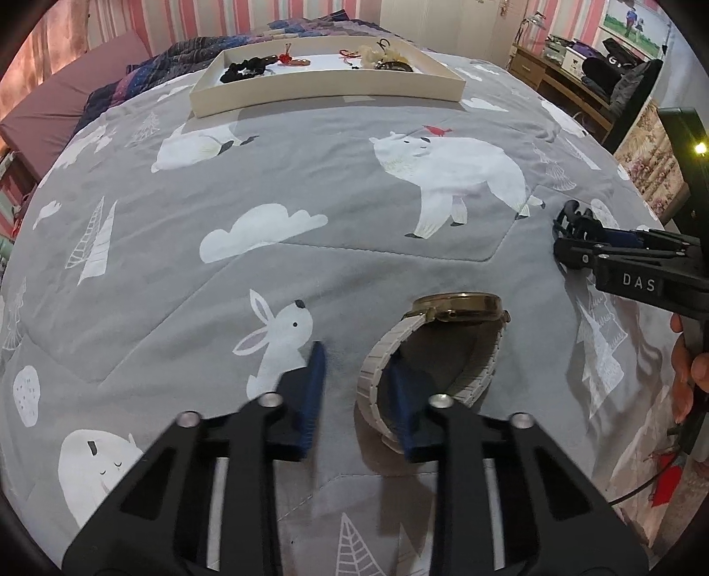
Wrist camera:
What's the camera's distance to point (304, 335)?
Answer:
roughly 13.0 cm
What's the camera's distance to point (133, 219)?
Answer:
roughly 15.9 cm
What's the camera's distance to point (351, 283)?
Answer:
roughly 14.6 cm
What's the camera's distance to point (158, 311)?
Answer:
roughly 12.9 cm
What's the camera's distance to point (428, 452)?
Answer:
roughly 6.4 cm
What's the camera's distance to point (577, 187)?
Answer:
roughly 22.5 cm
